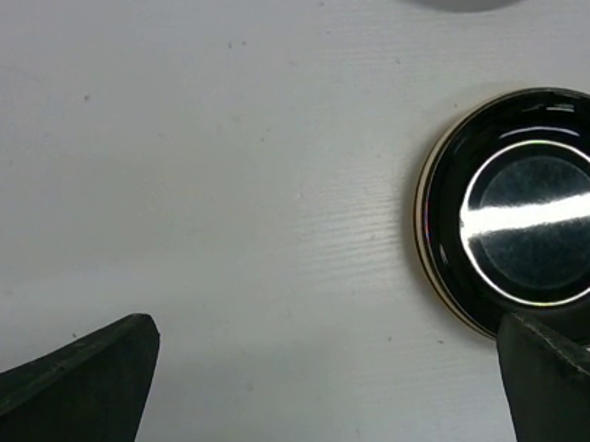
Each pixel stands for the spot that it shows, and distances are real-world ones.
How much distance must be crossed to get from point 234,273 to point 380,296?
0.084 m

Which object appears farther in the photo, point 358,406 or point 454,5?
point 454,5

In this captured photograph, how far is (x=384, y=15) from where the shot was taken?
13.28 inches

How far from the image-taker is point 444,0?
33.9cm

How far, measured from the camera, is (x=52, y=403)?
0.326 feet

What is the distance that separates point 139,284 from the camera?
318 millimetres

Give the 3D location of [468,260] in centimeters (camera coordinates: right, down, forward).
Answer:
(9.7, 2.2, 30.8)

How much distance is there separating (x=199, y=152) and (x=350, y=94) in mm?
92

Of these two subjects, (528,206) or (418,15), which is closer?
(528,206)

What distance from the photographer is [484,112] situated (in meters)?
0.308

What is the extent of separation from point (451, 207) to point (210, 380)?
0.538ft

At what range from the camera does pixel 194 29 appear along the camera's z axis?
0.333m

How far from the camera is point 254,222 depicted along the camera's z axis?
1.059 feet

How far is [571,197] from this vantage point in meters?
0.316

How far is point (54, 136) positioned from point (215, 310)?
12.9 cm

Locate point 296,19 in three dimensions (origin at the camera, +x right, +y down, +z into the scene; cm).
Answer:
(0.1, -11.5, 33.5)

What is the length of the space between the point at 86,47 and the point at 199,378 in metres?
0.194

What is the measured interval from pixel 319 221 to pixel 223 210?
5.4 centimetres

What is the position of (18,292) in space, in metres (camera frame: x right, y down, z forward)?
(-0.149, 0.039, 0.316)

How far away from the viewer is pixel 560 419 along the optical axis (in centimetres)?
10.0
